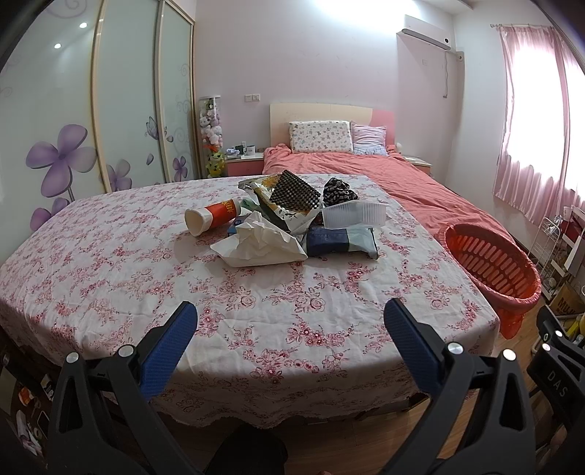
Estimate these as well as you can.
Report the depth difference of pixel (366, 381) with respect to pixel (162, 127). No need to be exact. -1.3 m
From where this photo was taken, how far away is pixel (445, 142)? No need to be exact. 2.5 m
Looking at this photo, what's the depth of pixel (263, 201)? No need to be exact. 0.3 m
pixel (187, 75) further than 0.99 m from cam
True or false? true
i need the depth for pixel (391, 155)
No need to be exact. 2.3 m
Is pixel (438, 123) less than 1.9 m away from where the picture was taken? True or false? false
